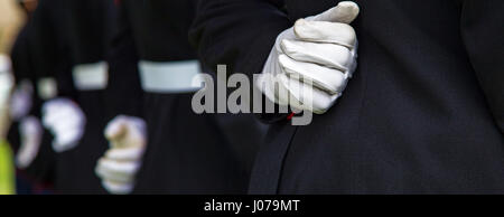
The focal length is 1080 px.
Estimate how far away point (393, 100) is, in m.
1.094
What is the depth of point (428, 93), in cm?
108.5
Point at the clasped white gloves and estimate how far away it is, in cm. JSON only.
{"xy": [122, 154], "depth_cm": 157.4}
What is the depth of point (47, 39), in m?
2.088
